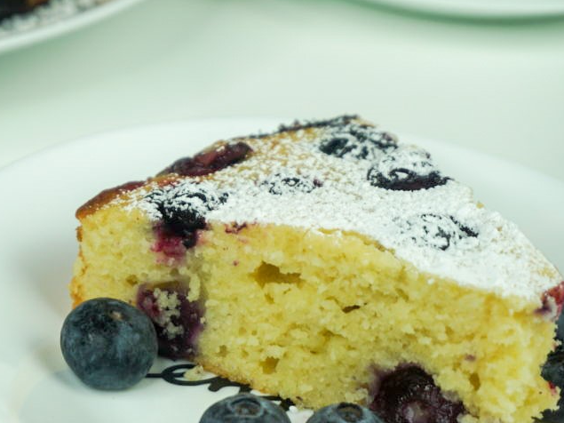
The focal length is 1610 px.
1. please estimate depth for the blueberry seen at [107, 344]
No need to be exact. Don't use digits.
twenty-eight centimetres
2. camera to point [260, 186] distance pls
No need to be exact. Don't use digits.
thirty centimetres
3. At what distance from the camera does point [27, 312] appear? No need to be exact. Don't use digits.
thirty centimetres
